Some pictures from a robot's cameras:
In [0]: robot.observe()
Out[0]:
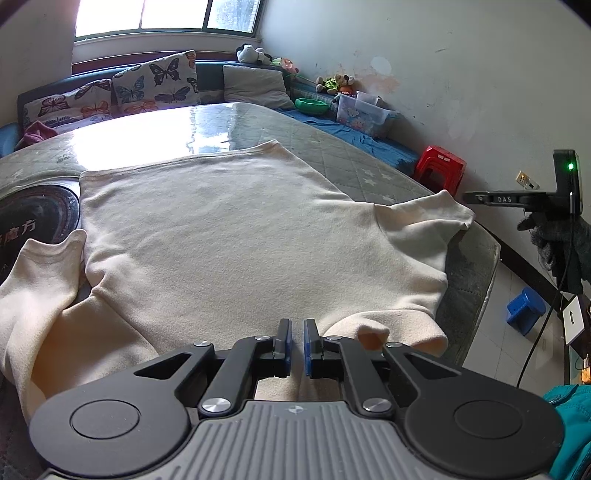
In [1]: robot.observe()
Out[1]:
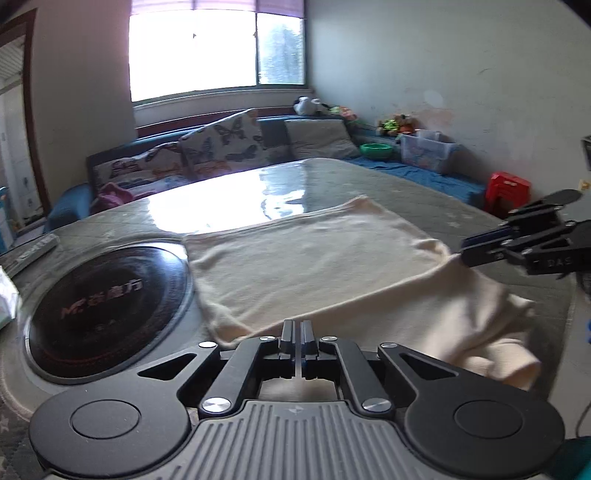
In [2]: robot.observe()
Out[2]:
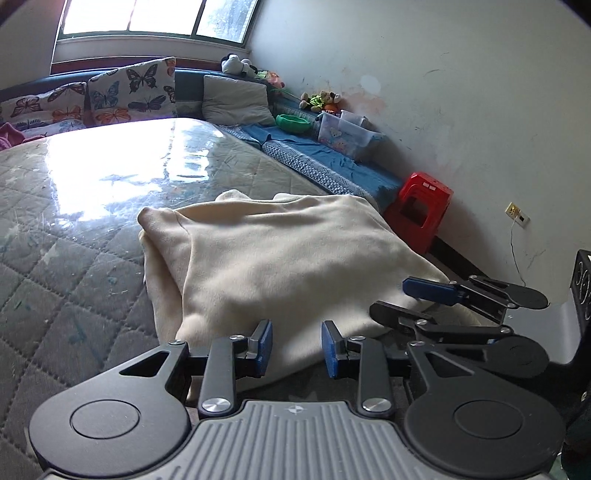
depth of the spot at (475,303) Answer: 18.3 centimetres.
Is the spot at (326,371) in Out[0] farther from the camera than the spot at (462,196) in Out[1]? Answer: No.
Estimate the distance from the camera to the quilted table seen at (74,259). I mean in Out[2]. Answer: 16.4 centimetres.
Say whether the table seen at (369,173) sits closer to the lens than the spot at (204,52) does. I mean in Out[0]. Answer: Yes.
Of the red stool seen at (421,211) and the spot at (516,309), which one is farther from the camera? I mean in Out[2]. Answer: The red stool seen at (421,211).
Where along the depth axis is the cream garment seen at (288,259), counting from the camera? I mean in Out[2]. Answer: 19.8 centimetres.
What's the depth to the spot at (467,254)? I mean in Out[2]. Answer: 171.1 centimetres.
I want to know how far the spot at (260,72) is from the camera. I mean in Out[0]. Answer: 189.0 centimetres.
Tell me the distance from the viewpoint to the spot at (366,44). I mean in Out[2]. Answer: 163.8 centimetres.
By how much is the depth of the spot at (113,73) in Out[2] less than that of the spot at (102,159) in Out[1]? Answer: 29.7 centimetres.
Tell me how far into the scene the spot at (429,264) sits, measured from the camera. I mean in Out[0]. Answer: 24.4 centimetres.
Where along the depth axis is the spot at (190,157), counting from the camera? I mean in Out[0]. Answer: 32.0 centimetres.
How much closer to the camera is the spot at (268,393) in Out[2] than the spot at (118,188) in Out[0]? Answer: 10.7 centimetres.
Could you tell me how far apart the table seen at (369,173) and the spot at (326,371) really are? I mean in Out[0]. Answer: 39.2 centimetres.
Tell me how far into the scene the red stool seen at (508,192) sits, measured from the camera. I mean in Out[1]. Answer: 134.3 centimetres.
